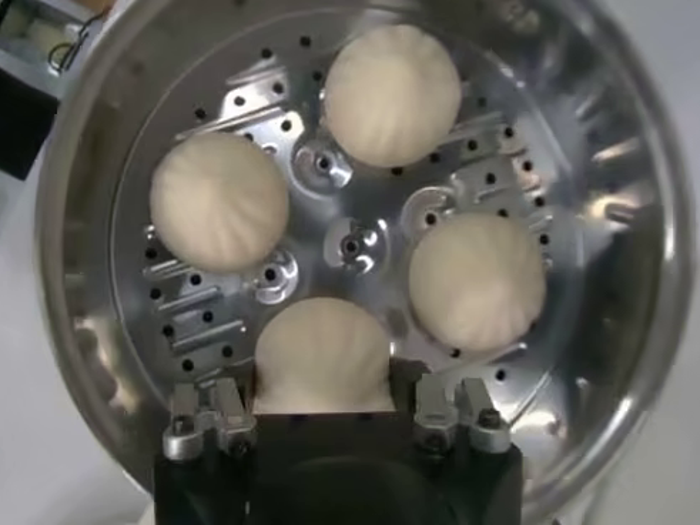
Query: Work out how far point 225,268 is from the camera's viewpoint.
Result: ~24.5 cm.
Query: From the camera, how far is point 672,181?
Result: ~22.7 cm.
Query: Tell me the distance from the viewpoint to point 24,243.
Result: ~39.7 cm.
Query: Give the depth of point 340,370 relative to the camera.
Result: ~22.6 cm.
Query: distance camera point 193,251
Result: ~23.5 cm.
